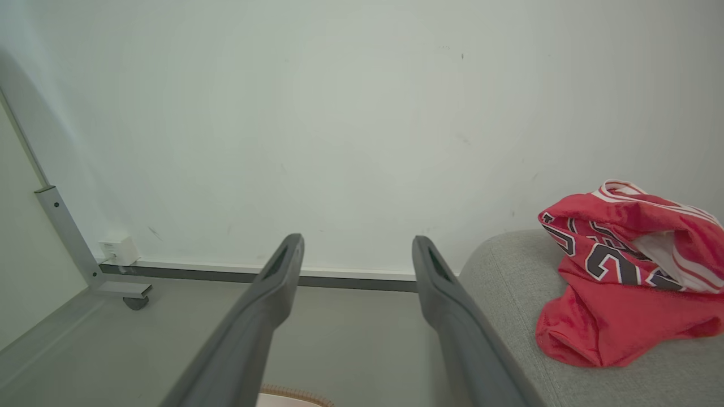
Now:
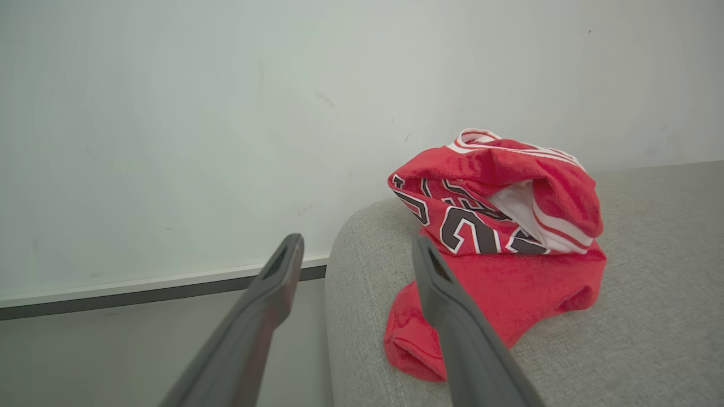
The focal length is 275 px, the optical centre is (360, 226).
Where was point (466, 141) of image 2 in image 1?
[609, 190]
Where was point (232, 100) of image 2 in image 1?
[391, 139]
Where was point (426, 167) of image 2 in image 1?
[576, 210]
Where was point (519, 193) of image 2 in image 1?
[659, 240]
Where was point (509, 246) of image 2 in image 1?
[648, 280]
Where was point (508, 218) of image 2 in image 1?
[648, 259]
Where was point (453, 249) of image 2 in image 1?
[598, 277]
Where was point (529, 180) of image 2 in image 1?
[670, 230]
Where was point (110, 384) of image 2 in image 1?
[269, 341]
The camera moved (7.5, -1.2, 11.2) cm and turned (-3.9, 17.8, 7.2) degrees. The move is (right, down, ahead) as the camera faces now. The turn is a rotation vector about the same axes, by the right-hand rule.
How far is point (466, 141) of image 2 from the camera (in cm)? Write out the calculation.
Same point in image 1: (609, 190)
Lens distortion: too large to triangulate
Depth: about 28.2 cm
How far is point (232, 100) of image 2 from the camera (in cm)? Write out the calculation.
Same point in image 1: (391, 139)
Lens distortion: small
With the camera's turn undone = (391, 139) rotated by (3.9, -17.8, -7.2) degrees = (292, 118)
Shift in x = 292 - 232 = 60 px
Pixels from centre = 292 - 360 = -68 px
Depth = (focal length * move right - pixels from centre * move ahead) / shift = (275 * 7.5 - (-68) * 11.2) / 60 = (2062.5 - (-761.6)) / 60 = 2824.1 / 60 = 47.1 cm
